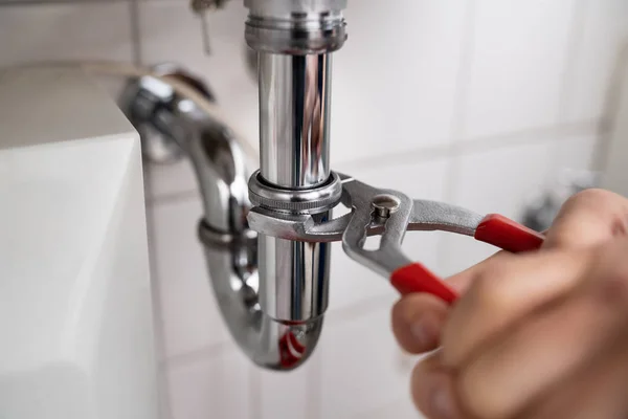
[request] What depth does the camera see the vertical chrome pipe at column 294, row 170 at in centimeters? Roughly is fine. Format: JSON
[reply] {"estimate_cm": 43}
[request] What's the camera depth reading for the plumbing pliers at column 393, row 233 in centimeters? Roughly is fine. Format: JSON
[reply] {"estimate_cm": 41}
[request] Say which is nearer to the lens: the curved chrome pipe elbow at column 225, row 225 or the chrome compression nut at column 295, row 196. Format: JSON
[reply] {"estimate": "chrome compression nut"}
[request] What's the 3D distance the curved chrome pipe elbow at column 225, row 225 to the vertical chrome pipe at column 294, row 170 in centimeters? Roughly is fine. Format: JSON
[reply] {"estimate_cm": 12}
[request] What's the distance from my viewpoint to the spot at column 222, row 276 in centimeters? Roughly is fine. Format: JSON
[reply] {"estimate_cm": 56}
